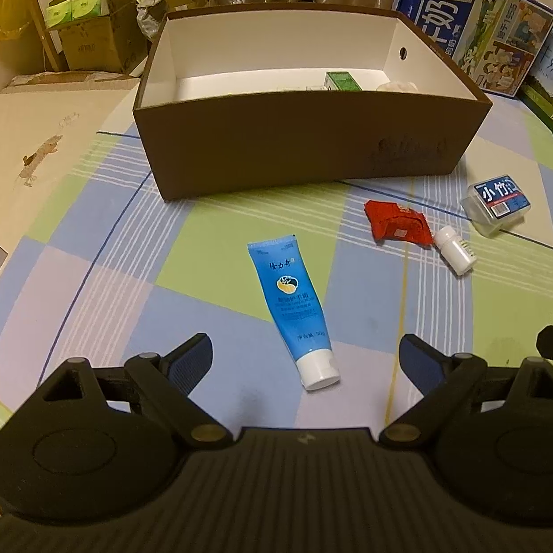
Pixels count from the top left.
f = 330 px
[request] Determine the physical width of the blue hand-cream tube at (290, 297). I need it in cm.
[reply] 4.0 centimetres
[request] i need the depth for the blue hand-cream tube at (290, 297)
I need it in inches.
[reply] 10.7 inches
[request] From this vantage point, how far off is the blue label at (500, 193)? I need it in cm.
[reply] 33.7 centimetres
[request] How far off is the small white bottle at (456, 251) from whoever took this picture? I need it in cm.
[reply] 30.2 centimetres
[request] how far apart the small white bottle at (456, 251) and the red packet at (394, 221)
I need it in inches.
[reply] 2.7 inches
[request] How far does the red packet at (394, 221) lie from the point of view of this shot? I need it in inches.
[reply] 12.2 inches
